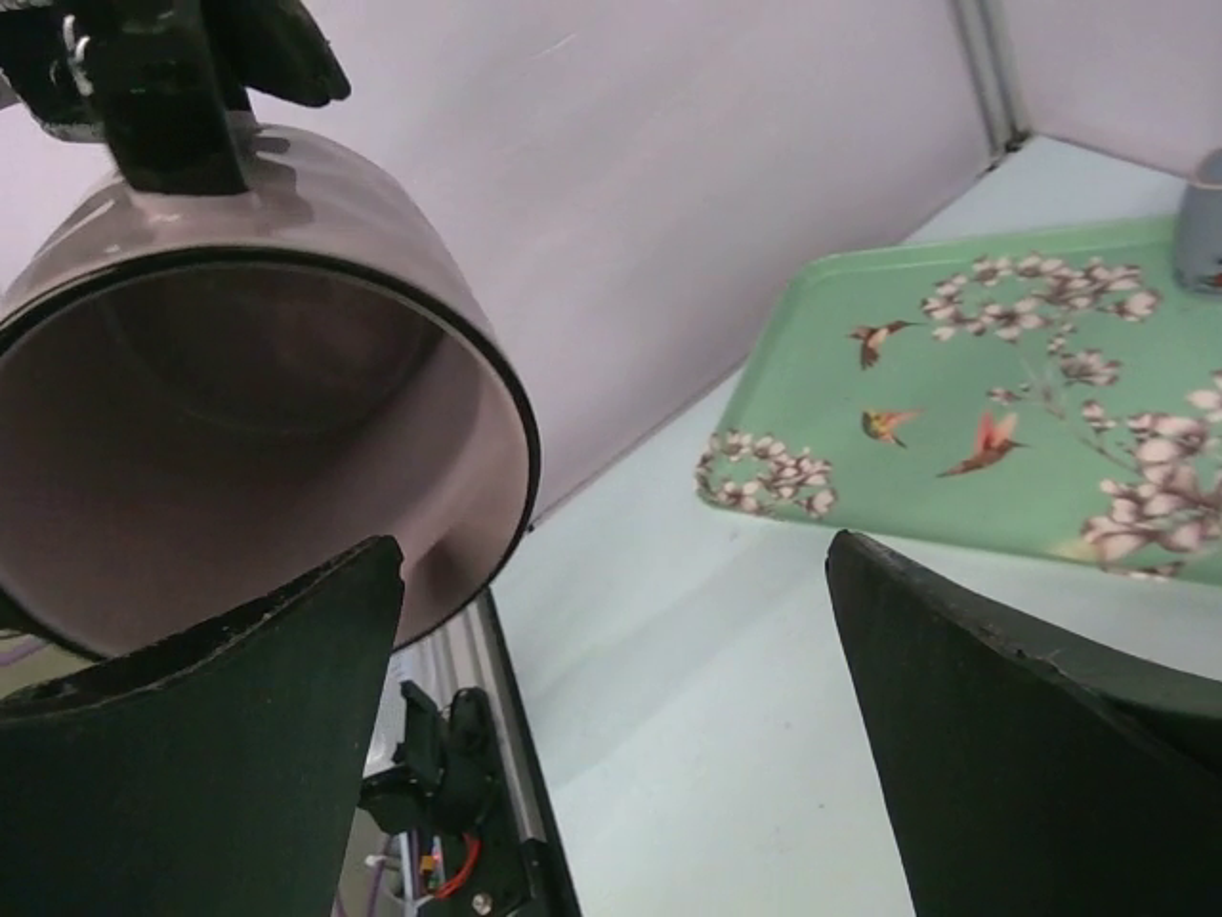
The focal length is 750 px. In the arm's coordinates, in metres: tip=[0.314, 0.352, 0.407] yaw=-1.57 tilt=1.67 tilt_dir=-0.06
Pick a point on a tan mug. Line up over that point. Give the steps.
Tan mug: at (256, 377)
Going straight down, the gripper lands at: (613, 547)
Offset right in the picture ≈ -0.074 m
Offset up in the picture ≈ 0.051 m
Picture right, in the arm's axes = (cos(yaw), sin(yaw)) = (cos(-1.57), sin(-1.57)) = (0.001, -1.000)
Picture up, in the arm's axes = (-sin(yaw), cos(yaw)) = (1.000, 0.001)
Move = offset right * picture right + offset up * picture up = -0.074 * (0.001, -1.000) + 0.051 * (1.000, 0.001) = (0.051, 0.074) m
Goal = tip + move = (0.314, 0.352) + (0.051, 0.074) = (0.365, 0.426) m
Length of the move = sqrt(0.051^2 + 0.074^2) = 0.090 m
Lined up before the move (within 0.02 m)? 0.090 >= 0.02, so no
